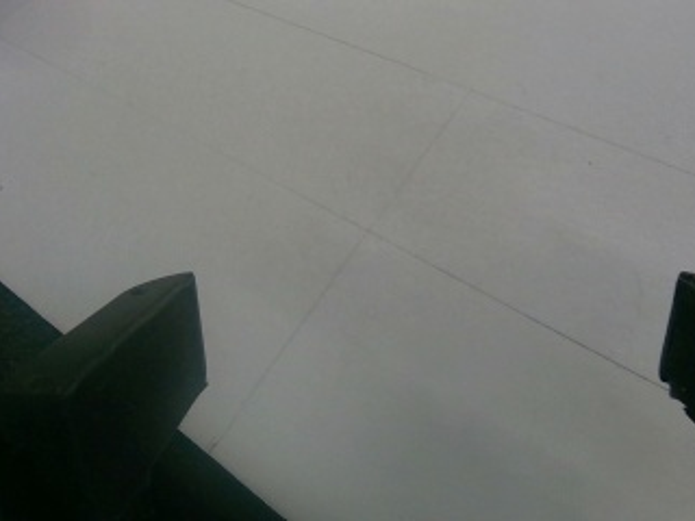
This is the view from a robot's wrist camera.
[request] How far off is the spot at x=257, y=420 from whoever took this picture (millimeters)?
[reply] Roughly 184 millimeters.
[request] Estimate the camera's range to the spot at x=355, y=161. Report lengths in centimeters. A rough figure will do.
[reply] It's about 23 centimeters away.
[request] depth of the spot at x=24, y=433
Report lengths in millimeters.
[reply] The camera is 60 millimeters from the spot at x=24, y=433.
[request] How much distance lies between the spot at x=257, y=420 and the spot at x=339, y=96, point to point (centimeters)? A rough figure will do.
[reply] Around 16 centimeters, point to point.
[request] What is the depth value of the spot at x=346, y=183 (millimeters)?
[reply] The depth is 222 millimeters.
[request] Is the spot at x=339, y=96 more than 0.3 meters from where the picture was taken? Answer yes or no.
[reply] No
